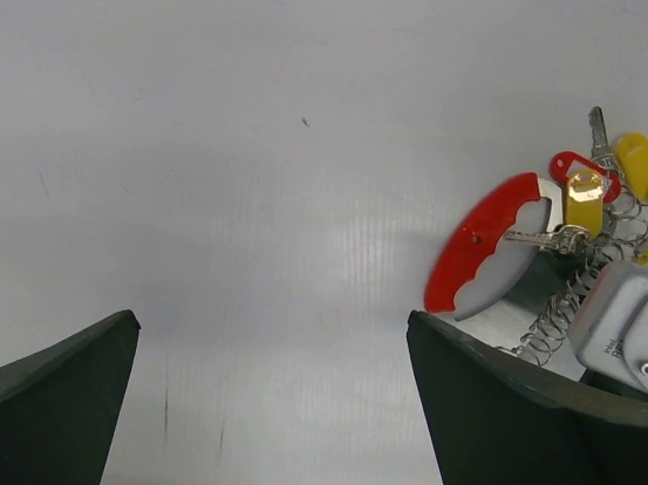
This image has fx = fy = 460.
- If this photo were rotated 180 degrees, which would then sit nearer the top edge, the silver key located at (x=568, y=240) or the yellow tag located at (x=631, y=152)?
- The silver key
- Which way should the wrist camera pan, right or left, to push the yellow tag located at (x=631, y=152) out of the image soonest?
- Left
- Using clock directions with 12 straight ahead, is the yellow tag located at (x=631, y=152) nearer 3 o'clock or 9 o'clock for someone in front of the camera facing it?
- 9 o'clock
